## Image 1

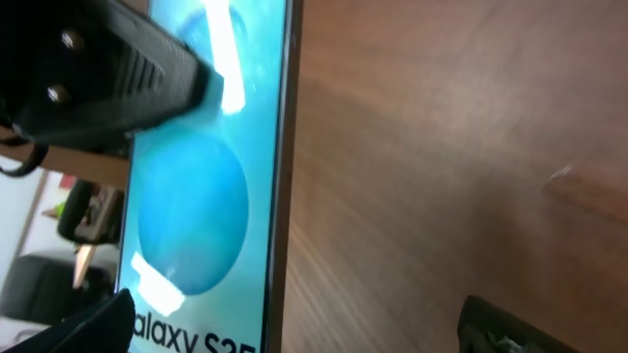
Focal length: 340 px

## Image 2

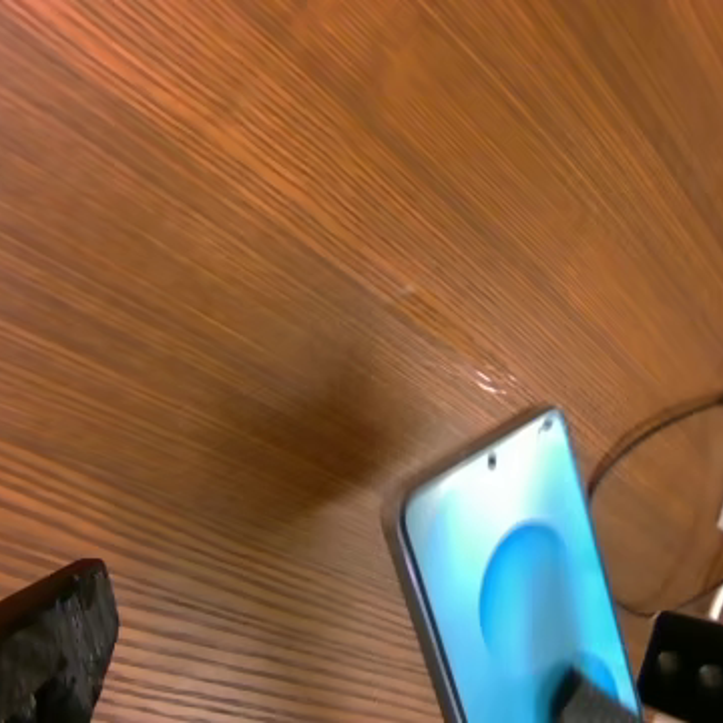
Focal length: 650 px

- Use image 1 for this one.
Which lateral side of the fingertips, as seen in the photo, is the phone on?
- Left.
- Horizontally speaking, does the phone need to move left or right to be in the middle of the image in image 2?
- Left.
